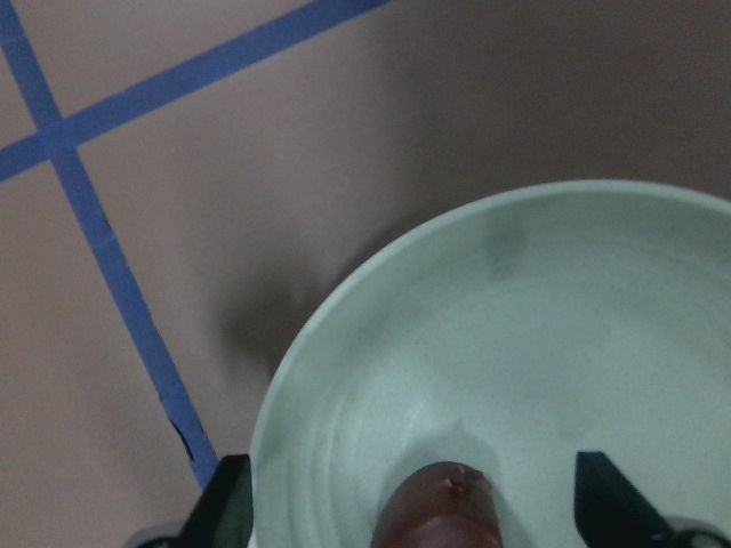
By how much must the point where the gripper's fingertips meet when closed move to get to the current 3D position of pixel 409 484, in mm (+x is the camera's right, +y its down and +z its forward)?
(0, 8, 5)

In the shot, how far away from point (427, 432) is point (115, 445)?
11.0 centimetres

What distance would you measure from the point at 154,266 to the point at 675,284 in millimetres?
167

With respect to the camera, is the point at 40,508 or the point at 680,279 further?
the point at 40,508

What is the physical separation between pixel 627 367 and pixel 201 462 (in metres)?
0.147

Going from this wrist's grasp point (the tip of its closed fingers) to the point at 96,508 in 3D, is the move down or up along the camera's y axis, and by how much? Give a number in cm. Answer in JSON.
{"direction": "down", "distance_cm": 2.7}

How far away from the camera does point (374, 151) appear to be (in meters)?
0.168

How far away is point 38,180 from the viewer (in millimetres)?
176

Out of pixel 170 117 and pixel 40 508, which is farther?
pixel 40 508

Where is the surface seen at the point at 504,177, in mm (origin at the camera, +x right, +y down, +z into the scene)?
(42, -30, 166)

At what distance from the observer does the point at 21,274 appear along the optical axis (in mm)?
181

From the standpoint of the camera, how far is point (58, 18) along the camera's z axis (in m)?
0.169

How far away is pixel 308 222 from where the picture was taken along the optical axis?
6.76 inches

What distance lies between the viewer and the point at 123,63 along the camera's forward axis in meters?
0.170

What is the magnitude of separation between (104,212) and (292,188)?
0.211 ft

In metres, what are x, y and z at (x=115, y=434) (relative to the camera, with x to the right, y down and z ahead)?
(-0.090, 0.057, 0.186)

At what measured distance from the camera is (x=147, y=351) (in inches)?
7.14

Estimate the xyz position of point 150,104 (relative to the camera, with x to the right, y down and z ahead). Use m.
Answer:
(-0.071, -0.055, 0.171)

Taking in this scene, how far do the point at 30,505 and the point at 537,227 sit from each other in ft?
0.664

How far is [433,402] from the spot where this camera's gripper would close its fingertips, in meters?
0.023

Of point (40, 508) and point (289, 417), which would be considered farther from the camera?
point (40, 508)

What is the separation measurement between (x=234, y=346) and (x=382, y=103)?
0.094 metres

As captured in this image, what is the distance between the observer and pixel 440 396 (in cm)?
17.4

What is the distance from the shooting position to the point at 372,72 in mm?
165

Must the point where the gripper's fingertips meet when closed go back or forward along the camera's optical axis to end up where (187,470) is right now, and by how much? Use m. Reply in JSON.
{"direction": "forward", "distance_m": 0.025}
